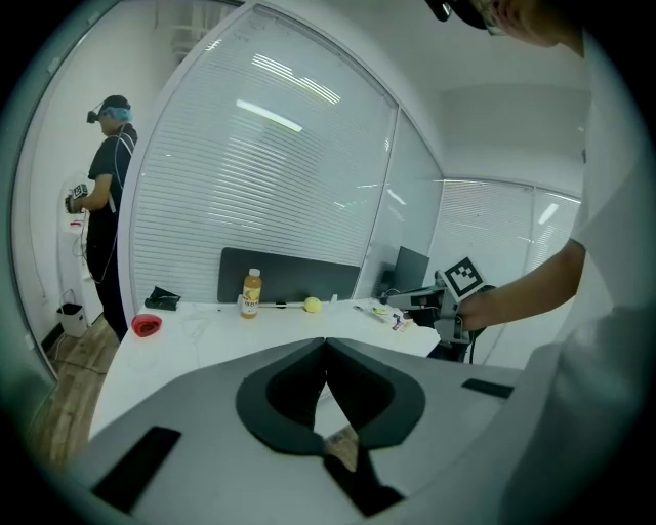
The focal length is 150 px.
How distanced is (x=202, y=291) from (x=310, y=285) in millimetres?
490

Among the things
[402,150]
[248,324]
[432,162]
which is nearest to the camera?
[248,324]

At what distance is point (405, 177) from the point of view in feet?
3.48

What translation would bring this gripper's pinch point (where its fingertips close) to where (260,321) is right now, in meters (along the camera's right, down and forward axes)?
(-0.265, 0.178, 0.439)

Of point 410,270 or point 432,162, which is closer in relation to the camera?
point 410,270

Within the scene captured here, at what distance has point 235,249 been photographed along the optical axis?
1.769 ft

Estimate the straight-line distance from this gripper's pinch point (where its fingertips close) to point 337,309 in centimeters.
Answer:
76.2

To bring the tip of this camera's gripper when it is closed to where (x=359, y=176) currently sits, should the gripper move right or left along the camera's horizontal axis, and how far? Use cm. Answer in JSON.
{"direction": "right", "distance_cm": 17.1}

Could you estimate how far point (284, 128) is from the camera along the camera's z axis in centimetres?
52.0

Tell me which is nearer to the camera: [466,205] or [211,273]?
[211,273]

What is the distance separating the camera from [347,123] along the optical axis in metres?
0.67

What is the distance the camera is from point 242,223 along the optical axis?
1.789 feet

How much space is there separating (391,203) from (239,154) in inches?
37.90

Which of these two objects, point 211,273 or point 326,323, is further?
point 326,323

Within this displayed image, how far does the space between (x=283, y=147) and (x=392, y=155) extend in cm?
78.3

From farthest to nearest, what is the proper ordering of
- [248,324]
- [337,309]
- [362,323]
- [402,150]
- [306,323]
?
[402,150] → [337,309] → [362,323] → [306,323] → [248,324]

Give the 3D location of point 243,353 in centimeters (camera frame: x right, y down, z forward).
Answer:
(-24.2, 26.5, 37.6)

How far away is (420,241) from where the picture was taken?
57.51 inches

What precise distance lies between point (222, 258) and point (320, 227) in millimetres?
456

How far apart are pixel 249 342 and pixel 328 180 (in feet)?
2.47

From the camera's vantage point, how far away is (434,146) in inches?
47.66

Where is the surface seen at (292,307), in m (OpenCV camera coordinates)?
(-0.171, 0.224, 0.731)

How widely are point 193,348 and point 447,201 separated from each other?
7.769 ft

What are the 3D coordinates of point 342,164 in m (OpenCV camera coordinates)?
(0.079, -0.505, 0.727)

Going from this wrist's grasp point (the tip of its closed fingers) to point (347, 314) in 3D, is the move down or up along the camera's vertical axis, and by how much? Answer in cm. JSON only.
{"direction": "down", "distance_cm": 23.2}

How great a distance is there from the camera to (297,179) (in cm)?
62.3

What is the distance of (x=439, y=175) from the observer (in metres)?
1.44
